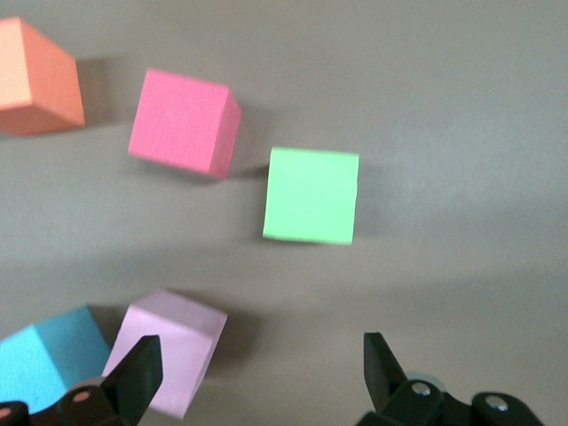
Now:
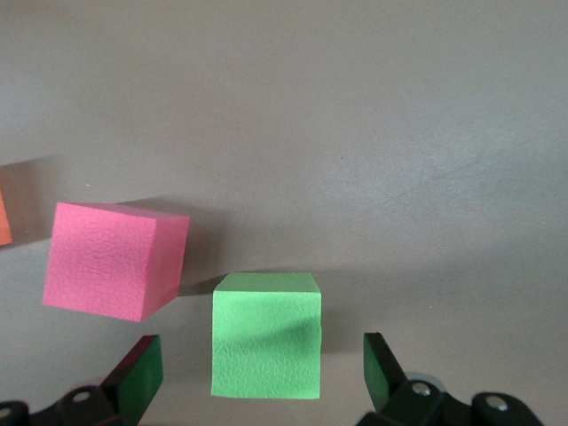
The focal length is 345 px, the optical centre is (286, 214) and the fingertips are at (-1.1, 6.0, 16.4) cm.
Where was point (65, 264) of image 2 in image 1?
[149, 117]
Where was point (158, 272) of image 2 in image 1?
[221, 139]
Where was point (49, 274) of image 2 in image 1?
[135, 127]
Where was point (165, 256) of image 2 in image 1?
[226, 130]
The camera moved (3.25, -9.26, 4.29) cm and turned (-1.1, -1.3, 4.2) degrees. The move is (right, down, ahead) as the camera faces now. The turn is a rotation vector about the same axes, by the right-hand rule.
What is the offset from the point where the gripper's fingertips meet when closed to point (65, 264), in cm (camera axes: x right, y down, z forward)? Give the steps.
Match in image 1: (149, 117)
Lens distortion: small
With the camera's turn undone = (149, 117) rotated by (1.1, 1.3, -4.2) degrees = (150, 121)
Disparity in y = 121 - 264 = -143 px
Pixels from centre = 121 - 214 = -93 px
Depth = (focal length · move down - pixels from centre · move ahead) / disparity = (345 · (-9.26) - (-93) · 4.29) / (-143) = (-3194.7 - (-398.97)) / (-143) = -2795.73 / (-143) = 19.6 cm
Right of the camera = (x - centre x) · depth / focal length = (65 - 286) · 19.6 / 345 = -12.6 cm
Down from the camera = (y - centre y) · depth / focal length = (264 - 214) · 19.6 / 345 = 2.8 cm
Offset = (right, down, depth) - fingertips = (-12.6, 2.8, 19.6) - (-1.1, 6.0, 16.4) = (-11.5, -3.2, 3.2) cm
Is that point where the fingertips would close? no
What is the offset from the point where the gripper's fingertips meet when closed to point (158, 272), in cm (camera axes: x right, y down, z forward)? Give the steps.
Match in image 1: (221, 139)
Lens distortion: small
With the camera's turn undone = (221, 139) rotated by (1.1, 1.3, -4.2) degrees = (223, 137)
Disparity in y = 137 - 272 = -135 px
Pixels from centre = 137 - 214 = -77 px
Depth = (focal length · move down - pixels from centre · move ahead) / disparity = (345 · (-9.26) - (-77) · 4.29) / (-135) = (-3194.7 - (-330.33)) / (-135) = -2864.37 / (-135) = 21.2 cm
Right of the camera = (x - centre x) · depth / focal length = (158 - 286) · 21.2 / 345 = -7.9 cm
Down from the camera = (y - centre y) · depth / focal length = (272 - 214) · 21.2 / 345 = 3.6 cm
Offset = (right, down, depth) - fingertips = (-7.9, 3.6, 21.2) - (-1.1, 6.0, 16.4) = (-6.8, -2.4, 4.8) cm
Is that point where the fingertips would close? no
